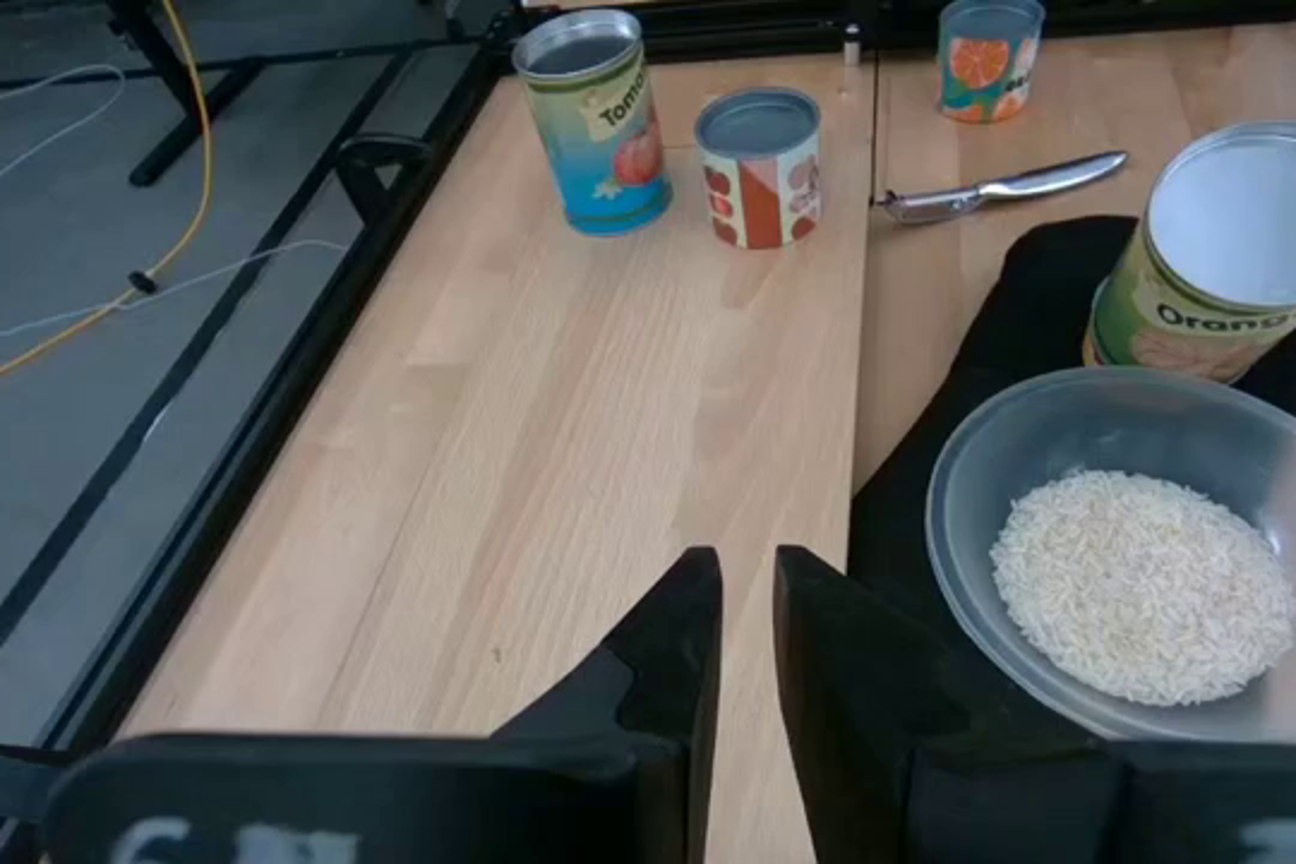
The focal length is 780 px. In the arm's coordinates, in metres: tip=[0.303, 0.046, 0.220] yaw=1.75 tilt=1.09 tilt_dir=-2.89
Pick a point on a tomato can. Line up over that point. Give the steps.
Tomato can: pixel (579, 61)
Spot straight below the gripper: below the image
Error right in the image ≈ -0.067 m
Error up in the image ≈ 0.365 m
Image right, in the arm's axes = (cos(yaw), sin(yaw)) = (cos(1.75), sin(1.75)) = (-0.178, 0.984)
Image up, in the arm's axes = (-sin(yaw), cos(yaw)) = (-0.984, -0.178)
Move = error right × image right + error up × image up = -0.067 × (-0.178, 0.984) + 0.365 × (-0.984, -0.178) = (-0.347, -0.131) m
Goal = tip + move = (0.303, 0.046) + (-0.347, -0.131) = (-0.044, -0.085) m
Length of the move = √((-0.347)² + (-0.131)²) = 0.371 m
Already lined up (within 0.02 m)? 0.371 ≥ 0.02, so no
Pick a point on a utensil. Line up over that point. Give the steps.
Utensil: pixel (920, 207)
Spot straight below the gripper: below the image
Error right in the image ≈ 0.119 m
Error up in the image ≈ 0.365 m
Image right, in the arm's axes = (cos(yaw), sin(yaw)) = (cos(1.75), sin(1.75)) = (-0.178, 0.984)
Image up, in the arm's axes = (-sin(yaw), cos(yaw)) = (-0.984, -0.178)
Move = error right × image right + error up × image up = 0.119 × (-0.178, 0.984) + 0.365 × (-0.984, -0.178) = (-0.380, 0.052) m
Goal = tip + move = (0.303, 0.046) + (-0.380, 0.052) = (-0.077, 0.098) m
Length of the move = √((-0.380)² + 0.052²) = 0.384 m
Already lined up (within 0.02 m)? 0.384 ≥ 0.02, so no
